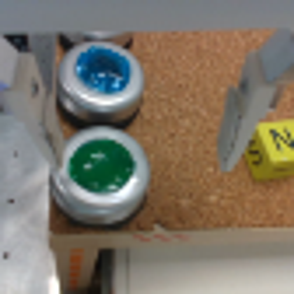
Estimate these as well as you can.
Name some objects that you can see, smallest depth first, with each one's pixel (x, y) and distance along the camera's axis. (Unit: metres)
1. silver button with green top: [103, 176], 0.241 m
2. silver button with blue top: [103, 82], 0.275 m
3. yellow letter cube: [271, 148], 0.283 m

